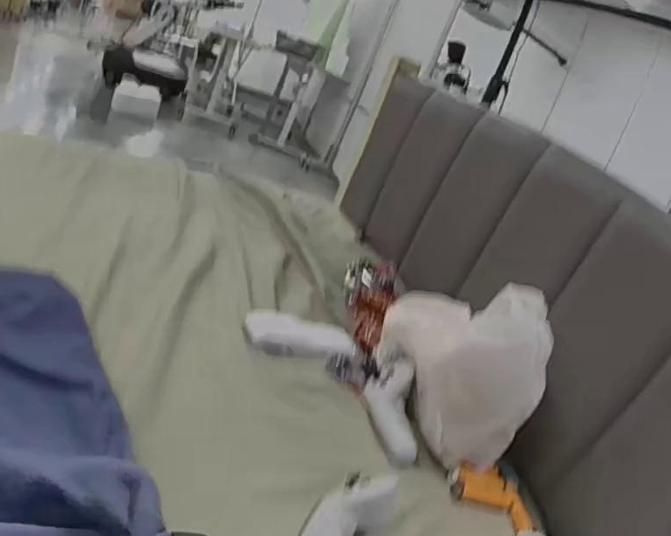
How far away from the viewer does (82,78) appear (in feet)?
12.04

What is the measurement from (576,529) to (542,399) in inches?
6.23

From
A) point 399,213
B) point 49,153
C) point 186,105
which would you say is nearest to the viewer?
point 49,153

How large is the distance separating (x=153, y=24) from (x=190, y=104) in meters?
0.73

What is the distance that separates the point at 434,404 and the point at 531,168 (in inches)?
14.57

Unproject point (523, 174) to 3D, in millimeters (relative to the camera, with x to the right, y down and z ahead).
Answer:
(273, -133, 692)

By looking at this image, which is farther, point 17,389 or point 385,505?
point 385,505

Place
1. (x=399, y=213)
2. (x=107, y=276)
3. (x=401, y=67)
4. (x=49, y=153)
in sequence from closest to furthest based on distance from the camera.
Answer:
(x=107, y=276) < (x=49, y=153) < (x=399, y=213) < (x=401, y=67)

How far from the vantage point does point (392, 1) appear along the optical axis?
3.21m

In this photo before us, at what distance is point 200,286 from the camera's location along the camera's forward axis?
0.60m

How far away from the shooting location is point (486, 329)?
0.52 m

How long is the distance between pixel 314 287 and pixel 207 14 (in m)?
3.92

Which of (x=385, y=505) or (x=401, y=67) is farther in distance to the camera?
(x=401, y=67)

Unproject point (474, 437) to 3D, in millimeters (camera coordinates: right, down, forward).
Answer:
(155, 170, 503)

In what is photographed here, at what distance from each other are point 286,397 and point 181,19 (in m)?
4.14

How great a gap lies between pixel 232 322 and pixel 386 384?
190mm

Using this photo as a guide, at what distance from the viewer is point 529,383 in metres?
0.49

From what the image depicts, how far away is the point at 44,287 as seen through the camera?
0.43 metres

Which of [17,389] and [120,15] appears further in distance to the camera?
[120,15]

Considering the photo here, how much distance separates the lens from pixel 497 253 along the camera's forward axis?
0.70 metres

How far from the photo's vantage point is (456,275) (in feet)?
2.50

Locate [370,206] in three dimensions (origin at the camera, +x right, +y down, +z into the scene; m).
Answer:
(0.075, -0.126, 1.031)

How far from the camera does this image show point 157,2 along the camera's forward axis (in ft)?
11.34
